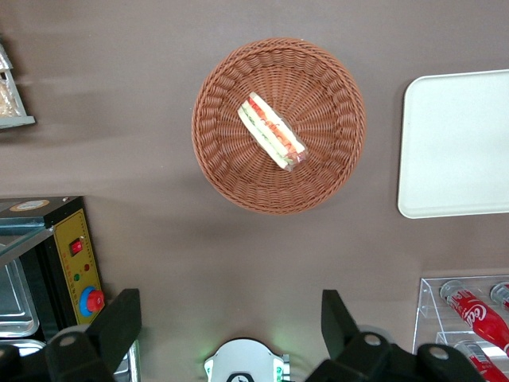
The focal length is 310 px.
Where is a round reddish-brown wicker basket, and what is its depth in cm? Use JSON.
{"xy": [231, 169], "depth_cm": 58.2}
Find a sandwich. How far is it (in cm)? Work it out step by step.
Pixel: (272, 131)
Opposite edges: (257, 143), (283, 121)
Span in the image = √((283 - 257)² + (143 - 121)²) = 34 px
Physical span ≈ 5.2 cm
Depth = focal length · physical span / span in the image = 310 · 5.2 / 34 = 47.4 cm
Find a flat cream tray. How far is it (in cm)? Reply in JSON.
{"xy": [457, 143], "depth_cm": 57.0}
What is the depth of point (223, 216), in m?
0.626
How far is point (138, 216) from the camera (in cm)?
63.1
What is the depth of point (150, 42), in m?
0.533
